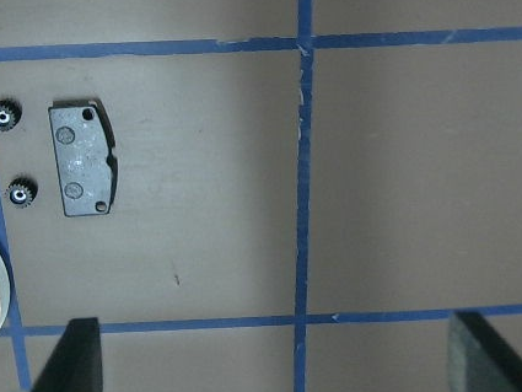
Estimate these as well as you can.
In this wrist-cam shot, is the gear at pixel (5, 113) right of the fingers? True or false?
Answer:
false
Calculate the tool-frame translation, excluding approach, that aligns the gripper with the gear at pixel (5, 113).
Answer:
Move the gripper 0.174 meters left and 0.035 meters up.
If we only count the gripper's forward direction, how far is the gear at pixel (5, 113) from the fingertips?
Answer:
That'd be 0.256 meters.
